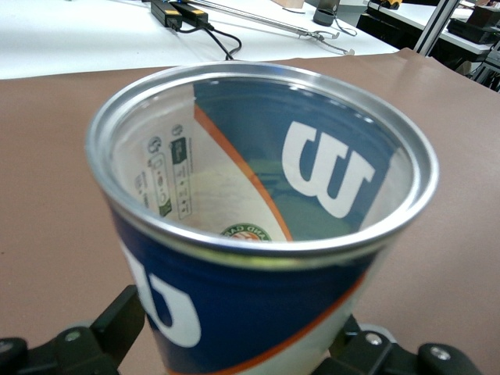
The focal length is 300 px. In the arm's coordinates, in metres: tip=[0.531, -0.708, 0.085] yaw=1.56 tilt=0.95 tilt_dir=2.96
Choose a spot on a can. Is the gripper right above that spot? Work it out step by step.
Can: at (262, 185)
Going straight down, the gripper lands at: (213, 362)
Error right in the picture ~ 0.005 m
Error up in the picture ~ 0.038 m
Picture right, in the arm's axes = (cos(yaw), sin(yaw)) = (cos(1.56), sin(1.56)) = (0.011, 1.000)
Picture up, in the arm's axes = (-sin(yaw), cos(yaw)) = (-1.000, 0.011)
Move = error right * picture right + error up * picture up = 0.005 * (0.011, 1.000) + 0.038 * (-1.000, 0.011) = (-0.038, 0.005) m
New position = tip + move = (0.531, -0.708) + (-0.038, 0.005) = (0.493, -0.703) m
Distance to move = sqrt((-0.038)**2 + 0.005**2) = 0.038 m
Lined up (within 0.02 m)? 0.038 >= 0.02, so no
